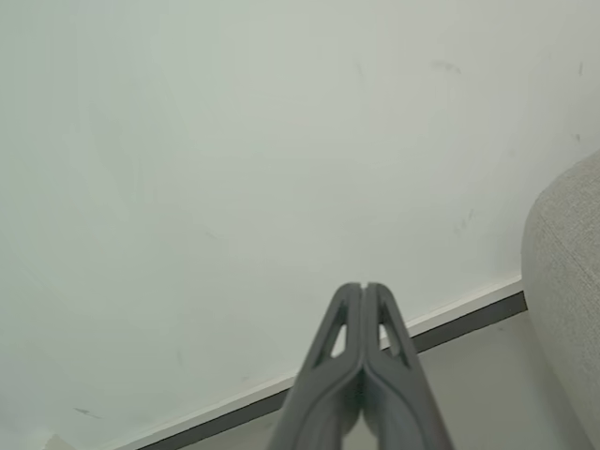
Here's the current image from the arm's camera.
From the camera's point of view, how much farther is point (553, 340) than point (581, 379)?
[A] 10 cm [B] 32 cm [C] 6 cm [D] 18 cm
C
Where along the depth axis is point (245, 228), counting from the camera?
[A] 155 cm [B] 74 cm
B
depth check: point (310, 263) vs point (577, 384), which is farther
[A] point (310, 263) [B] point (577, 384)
A
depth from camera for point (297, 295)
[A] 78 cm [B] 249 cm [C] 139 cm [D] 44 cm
A
